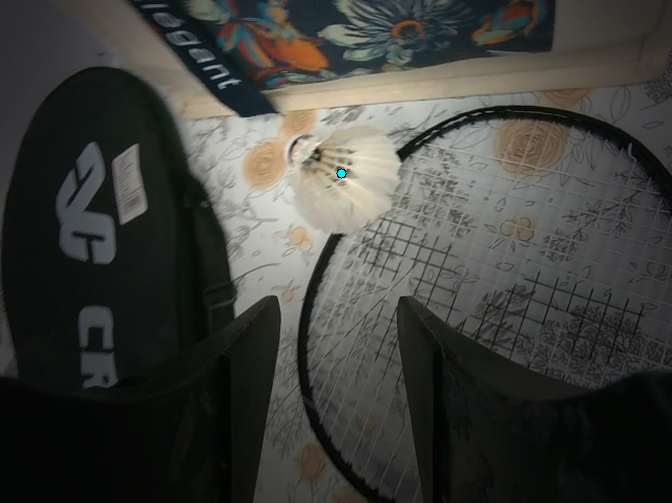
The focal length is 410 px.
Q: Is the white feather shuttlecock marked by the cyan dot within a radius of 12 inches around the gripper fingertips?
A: yes
